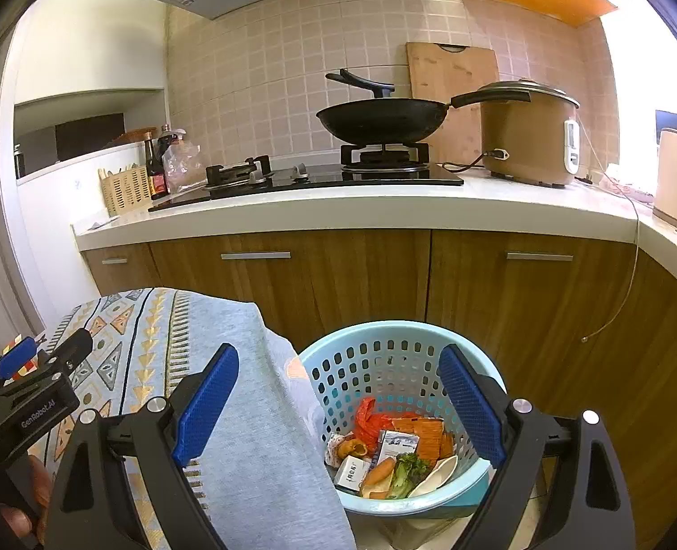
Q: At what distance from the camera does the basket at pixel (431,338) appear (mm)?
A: around 366 mm
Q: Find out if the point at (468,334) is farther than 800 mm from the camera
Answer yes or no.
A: no
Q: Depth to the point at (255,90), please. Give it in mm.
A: around 825 mm
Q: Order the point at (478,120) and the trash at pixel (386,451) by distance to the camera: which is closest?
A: the trash at pixel (386,451)
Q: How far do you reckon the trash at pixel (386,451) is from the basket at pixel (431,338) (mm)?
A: around 175 mm
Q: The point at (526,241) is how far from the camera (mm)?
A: around 368 mm
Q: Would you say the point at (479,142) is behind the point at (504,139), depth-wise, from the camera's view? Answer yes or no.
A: yes
